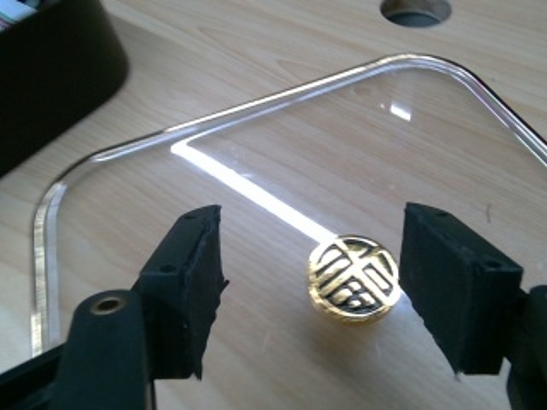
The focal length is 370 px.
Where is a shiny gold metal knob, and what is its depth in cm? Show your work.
Location: (352, 279)
Edge pixels: (353, 236), (353, 320)
Apparent size = 320 − 236 = 84 px
Physical size ≈ 3.7 cm
Distance from the camera = focal length × physical size ÷ apparent size = 370 × 3.7 ÷ 84 = 16.3 cm
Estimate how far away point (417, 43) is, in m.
0.244
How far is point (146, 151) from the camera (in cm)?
21.1
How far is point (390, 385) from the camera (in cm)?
13.7
